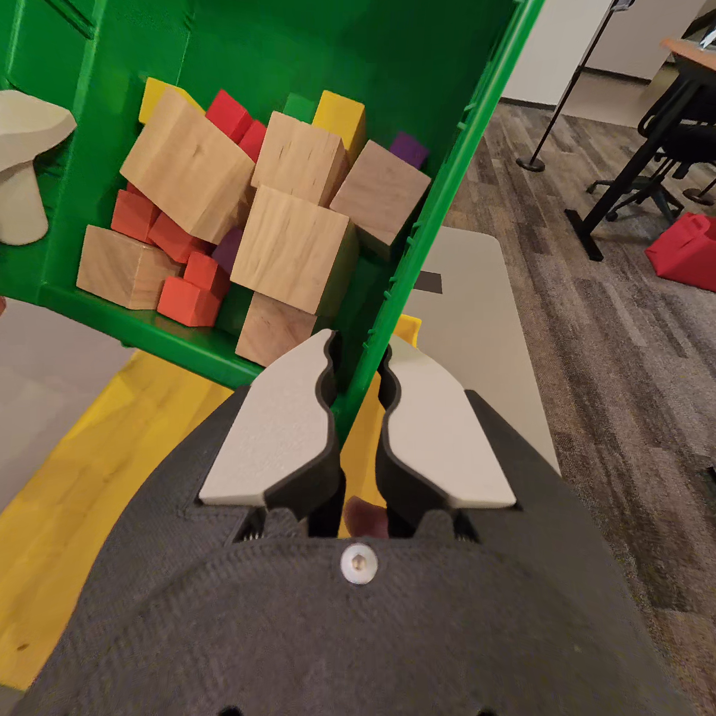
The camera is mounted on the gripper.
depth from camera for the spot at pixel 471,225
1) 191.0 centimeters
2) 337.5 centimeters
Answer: 1) 191.0 centimeters
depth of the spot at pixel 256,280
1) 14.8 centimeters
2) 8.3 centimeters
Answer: 1) 14.8 centimeters
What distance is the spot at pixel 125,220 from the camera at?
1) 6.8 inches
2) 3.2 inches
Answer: 1) 6.8 inches
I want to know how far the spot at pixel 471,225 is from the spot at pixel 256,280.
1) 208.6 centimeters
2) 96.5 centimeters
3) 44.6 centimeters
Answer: 1) 208.6 centimeters
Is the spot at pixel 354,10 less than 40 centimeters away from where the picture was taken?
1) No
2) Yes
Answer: 2) Yes
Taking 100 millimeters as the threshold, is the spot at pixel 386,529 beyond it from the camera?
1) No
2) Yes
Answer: 2) Yes
